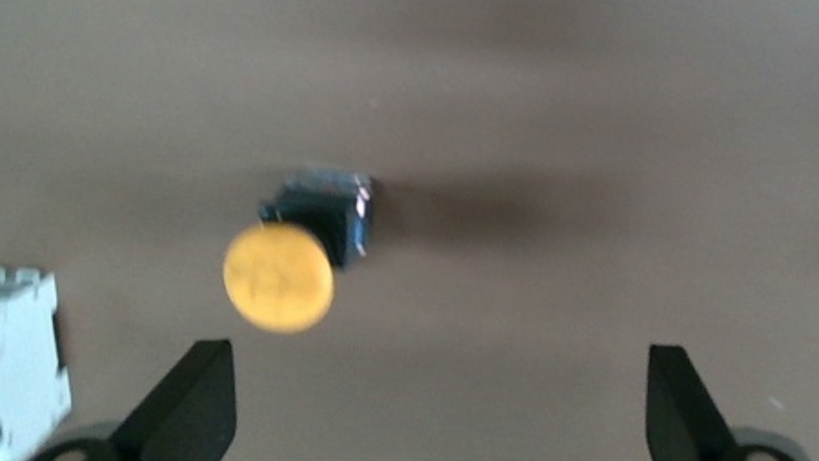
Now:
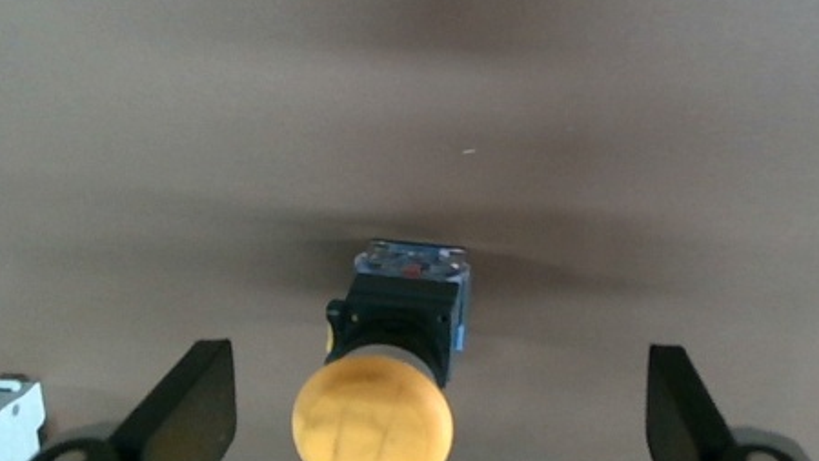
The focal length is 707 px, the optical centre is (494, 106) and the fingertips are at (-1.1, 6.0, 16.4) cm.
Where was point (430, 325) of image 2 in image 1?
[333, 223]
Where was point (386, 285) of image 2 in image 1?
[305, 195]
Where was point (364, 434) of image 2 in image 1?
[270, 277]
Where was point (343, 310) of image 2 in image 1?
[270, 210]
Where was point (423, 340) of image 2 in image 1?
[326, 233]
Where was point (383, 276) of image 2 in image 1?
[304, 190]
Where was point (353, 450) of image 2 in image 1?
[263, 288]
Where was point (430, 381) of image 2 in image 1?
[321, 251]
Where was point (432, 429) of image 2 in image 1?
[316, 276]
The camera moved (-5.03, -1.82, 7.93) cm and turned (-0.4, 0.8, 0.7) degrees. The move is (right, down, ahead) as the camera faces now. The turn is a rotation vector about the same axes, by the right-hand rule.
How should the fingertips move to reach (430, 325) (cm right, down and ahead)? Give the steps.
Match in image 1: (333, 223)
Lens distortion: small
Without the rotation = (333, 223) rotated by (0.4, -0.8, -0.7) degrees = (324, 220)
Shift in x = 324 − 430 = -106 px
Pixels from centre = 324 − 494 = -170 px
Depth = (focal length × move right − pixels from centre × move ahead) / shift = (707 × (-5.03) − (-170) × 7.93) / (-106) = (-3556.21 − (-1348.1)) / (-106) = -2208.11 / (-106) = 20.8 cm
Right of the camera = (x − centre x) × depth / focal length = (430 − 494) × 20.8 / 707 = -1.9 cm
Down from the camera = (y − centre y) × depth / focal length = (325 − 106) × 20.8 / 707 = 6.4 cm
From the fingertips = (right, down, depth) − fingertips = (-1.9, 6.4, 20.8) − (-1.1, 6.0, 16.4) = (-0.8, 0.4, 4.4) cm
Between the fingers? no
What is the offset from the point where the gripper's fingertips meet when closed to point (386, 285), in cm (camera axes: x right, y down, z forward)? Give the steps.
Match in image 1: (305, 195)
Lens distortion: small
Without the rotation = (305, 195) rotated by (0.4, -0.8, -0.7) degrees = (296, 193)
Shift in y = 193 − 285 = -92 px
Pixels from centre = 193 − 106 = 87 px
Depth = (focal length × move down − pixels from centre × move ahead) / shift = (707 × (-1.82) − 87 × 7.93) / (-92) = (-1286.74 − 689.91) / (-92) = -1976.65 / (-92) = 21.5 cm
Right of the camera = (x − centre x) × depth / focal length = (386 − 494) × 21.5 / 707 = -3.3 cm
Down from the camera = (y − centre y) × depth / focal length = (285 − 106) × 21.5 / 707 = 5.4 cm
From the fingertips = (right, down, depth) − fingertips = (-3.3, 5.4, 21.5) − (-1.1, 6.0, 16.4) = (-2.2, -0.6, 5.1) cm
Between the fingers? no
